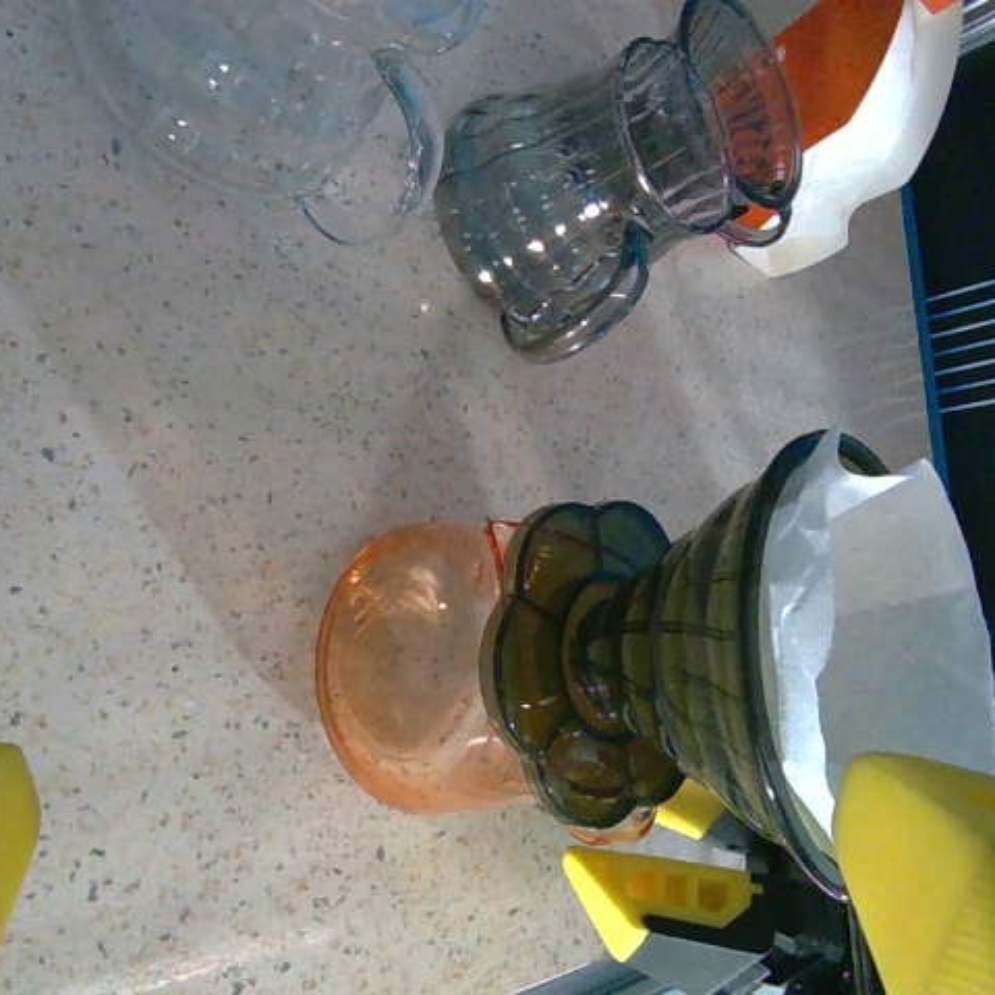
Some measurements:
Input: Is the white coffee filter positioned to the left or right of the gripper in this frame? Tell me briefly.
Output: Looks like right.
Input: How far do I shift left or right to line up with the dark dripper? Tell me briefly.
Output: For the dark dripper: 5.4 cm right.
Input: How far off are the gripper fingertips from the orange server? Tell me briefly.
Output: 21.3 cm, roughly.
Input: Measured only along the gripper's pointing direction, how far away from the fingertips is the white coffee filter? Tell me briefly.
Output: 9.1 cm forward.
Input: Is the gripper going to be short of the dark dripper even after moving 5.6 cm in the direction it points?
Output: Yes.
